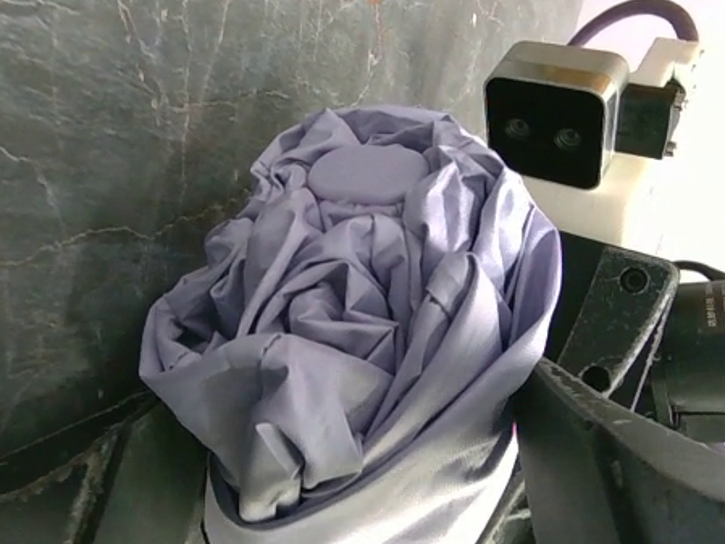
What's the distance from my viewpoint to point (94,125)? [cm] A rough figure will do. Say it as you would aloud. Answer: Ten centimetres
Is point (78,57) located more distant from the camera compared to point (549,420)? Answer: Nope
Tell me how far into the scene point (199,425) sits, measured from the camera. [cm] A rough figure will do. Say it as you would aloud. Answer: Ten centimetres
